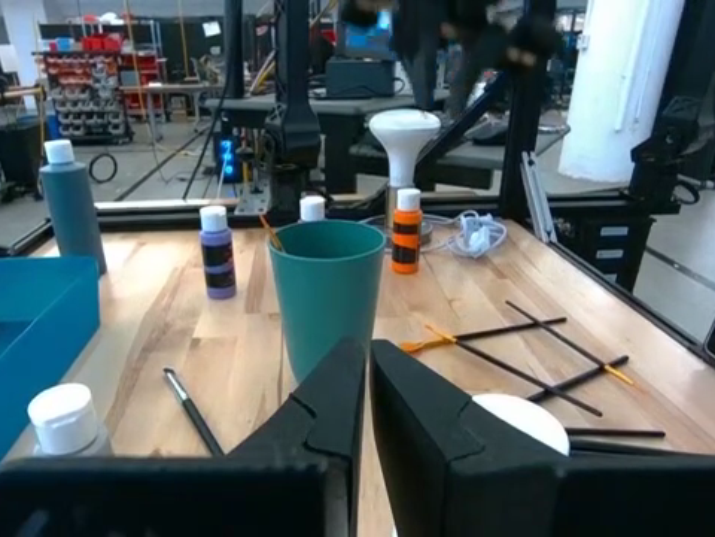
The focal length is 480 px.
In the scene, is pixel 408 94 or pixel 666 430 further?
pixel 408 94

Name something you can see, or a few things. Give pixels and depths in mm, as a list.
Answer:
- cup (325, 291): 318 mm

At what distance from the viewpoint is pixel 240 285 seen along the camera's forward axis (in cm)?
55.5

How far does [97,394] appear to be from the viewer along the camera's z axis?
377 mm

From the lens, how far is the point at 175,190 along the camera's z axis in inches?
127.85

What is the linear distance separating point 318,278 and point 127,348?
239 mm

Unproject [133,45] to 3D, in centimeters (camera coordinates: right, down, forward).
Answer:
(-184.7, -183.3, 382.9)

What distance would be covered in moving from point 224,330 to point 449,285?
25.6 cm

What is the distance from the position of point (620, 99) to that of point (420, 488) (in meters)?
3.825

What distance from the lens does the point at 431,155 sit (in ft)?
2.518

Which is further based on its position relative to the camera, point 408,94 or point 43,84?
point 43,84

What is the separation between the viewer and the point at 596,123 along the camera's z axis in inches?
136.60

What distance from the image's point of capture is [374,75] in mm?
1185

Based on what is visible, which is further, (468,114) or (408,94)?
(408,94)

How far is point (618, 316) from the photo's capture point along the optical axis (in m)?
0.505

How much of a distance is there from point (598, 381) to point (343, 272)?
0.247 metres

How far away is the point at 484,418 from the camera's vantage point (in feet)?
0.228

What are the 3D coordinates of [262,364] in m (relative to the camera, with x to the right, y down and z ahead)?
(-0.085, 0.085, 0.422)
